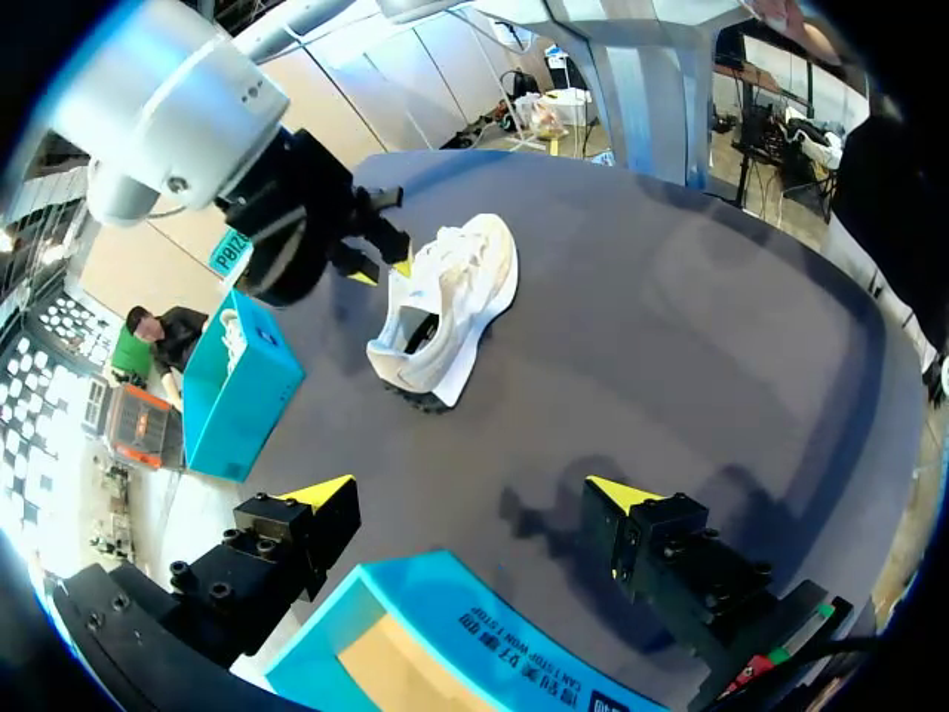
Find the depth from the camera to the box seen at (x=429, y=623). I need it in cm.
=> 17 centimeters
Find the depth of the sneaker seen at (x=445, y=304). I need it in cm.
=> 33 centimeters
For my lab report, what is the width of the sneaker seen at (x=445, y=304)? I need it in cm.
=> 14 centimeters
